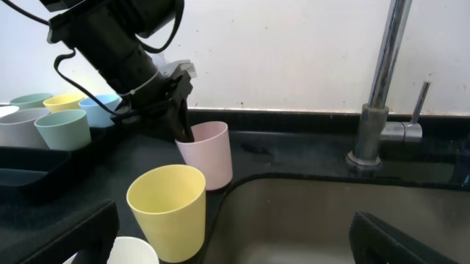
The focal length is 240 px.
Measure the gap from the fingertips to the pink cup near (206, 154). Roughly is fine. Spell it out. Two hundred twenty-one millimetres.
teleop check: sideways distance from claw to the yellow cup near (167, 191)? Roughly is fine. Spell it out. Left eighty millimetres.
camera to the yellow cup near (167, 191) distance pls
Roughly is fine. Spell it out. Two hundred seventy-six millimetres.
